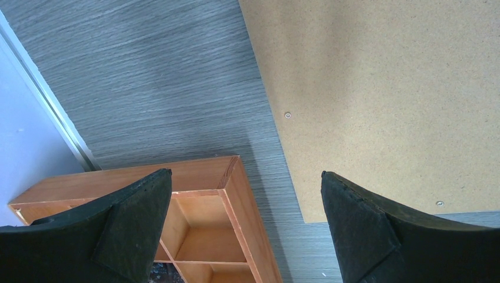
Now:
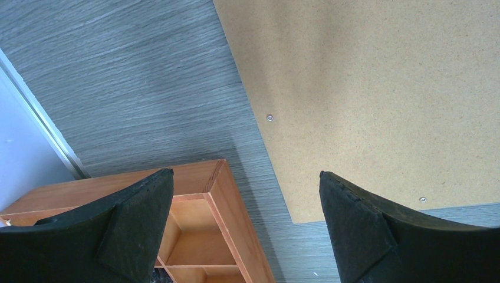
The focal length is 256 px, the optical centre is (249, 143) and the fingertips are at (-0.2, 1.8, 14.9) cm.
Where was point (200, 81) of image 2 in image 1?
[218, 75]
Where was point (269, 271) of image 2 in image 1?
[276, 270]
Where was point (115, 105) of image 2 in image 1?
[130, 98]
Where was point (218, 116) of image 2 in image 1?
[234, 112]
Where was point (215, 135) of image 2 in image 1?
[230, 131]
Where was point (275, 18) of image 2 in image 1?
[300, 13]
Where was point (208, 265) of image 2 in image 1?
[217, 261]
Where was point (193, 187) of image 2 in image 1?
[207, 182]
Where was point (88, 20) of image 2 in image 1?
[106, 10]
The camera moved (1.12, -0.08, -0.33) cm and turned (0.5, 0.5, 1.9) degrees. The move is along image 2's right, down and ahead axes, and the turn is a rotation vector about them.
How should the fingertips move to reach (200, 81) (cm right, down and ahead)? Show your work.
In image 1: (218, 75)
Lens distortion: small
Without the rotation = (218, 75) rotated by (-0.5, -0.5, -1.9) degrees = (214, 78)
Disparity in x = 214 - 200 = 14 px
Pixels from centre = 214 - 249 = -35 px
Depth = (focal length * move right - pixels from centre * move ahead) / disparity = (256 * 1.12 - (-35) * (-0.33)) / 14 = (286.72 - 11.55) / 14 = 275.17 / 14 = 19.7 cm
Right of the camera = (x - centre x) * depth / focal length = (200 - 249) * 19.7 / 256 = -3.8 cm
Down from the camera = (y - centre y) * depth / focal length = (81 - 143) * 19.7 / 256 = -4.8 cm
From the fingertips = (right, down, depth) - fingertips = (-3.8, -4.8, 19.7) - (-0.2, 1.8, 14.9) = (-3.6, -6.6, 4.8) cm
Is that point where the fingertips would close? no
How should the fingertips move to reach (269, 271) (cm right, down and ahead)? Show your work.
In image 1: (276, 270)
Lens distortion: small
Without the rotation = (276, 270) rotated by (-0.5, -0.5, -1.9) degrees = (278, 272)
Disparity in x = 278 - 269 = 9 px, too small to triangulate
Depth by eye: about 30.1 cm
Right of the camera: about 2.3 cm
Down from the camera: about 15.2 cm
From the fingertips = (right, down, depth) - fingertips = (2.3, 15.2, 30.1) - (-0.2, 1.8, 14.9) = (2.5, 13.4, 15.2) cm
Is that point where the fingertips would close? no
